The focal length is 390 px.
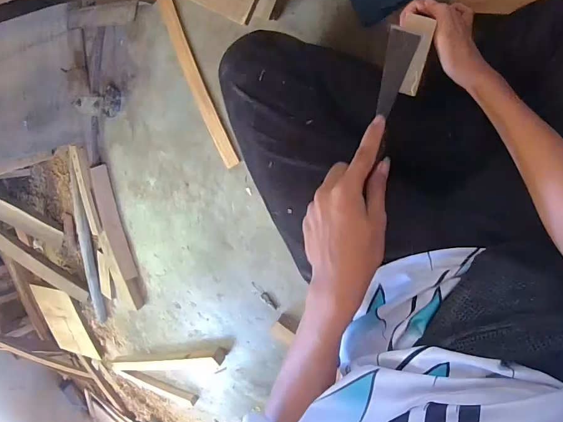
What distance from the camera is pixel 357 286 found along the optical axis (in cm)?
34.1

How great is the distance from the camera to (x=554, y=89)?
0.300m

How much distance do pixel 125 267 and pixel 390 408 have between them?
922 mm

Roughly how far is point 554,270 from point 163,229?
0.824m

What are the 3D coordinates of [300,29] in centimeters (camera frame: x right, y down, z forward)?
(1.9, -29.2, 57.8)

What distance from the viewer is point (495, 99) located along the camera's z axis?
0.331 metres

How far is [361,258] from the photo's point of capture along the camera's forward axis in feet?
1.104

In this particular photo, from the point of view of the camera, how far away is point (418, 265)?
1.265ft

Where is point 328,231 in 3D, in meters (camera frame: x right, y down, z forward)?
(0.042, 0.018, 0.347)

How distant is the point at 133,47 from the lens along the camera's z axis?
2.403 ft

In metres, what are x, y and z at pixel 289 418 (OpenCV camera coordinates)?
(-0.007, 0.220, 0.371)

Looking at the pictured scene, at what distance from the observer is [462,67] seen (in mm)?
360

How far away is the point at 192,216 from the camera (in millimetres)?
840

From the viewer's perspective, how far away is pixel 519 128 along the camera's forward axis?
30.2 cm

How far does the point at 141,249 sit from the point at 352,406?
79.2 cm

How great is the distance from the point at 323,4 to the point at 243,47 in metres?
0.180
